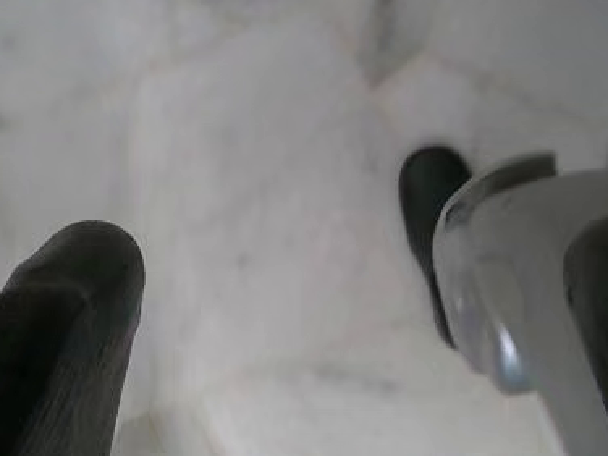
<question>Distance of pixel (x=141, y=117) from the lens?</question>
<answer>about 58.7 cm</answer>
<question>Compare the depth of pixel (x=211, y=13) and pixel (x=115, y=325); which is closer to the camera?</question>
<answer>pixel (x=115, y=325)</answer>
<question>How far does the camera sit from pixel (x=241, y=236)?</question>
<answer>about 60.1 cm</answer>
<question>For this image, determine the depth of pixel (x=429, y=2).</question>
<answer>about 54.8 cm</answer>
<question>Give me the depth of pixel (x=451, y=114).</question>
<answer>about 56.5 cm</answer>
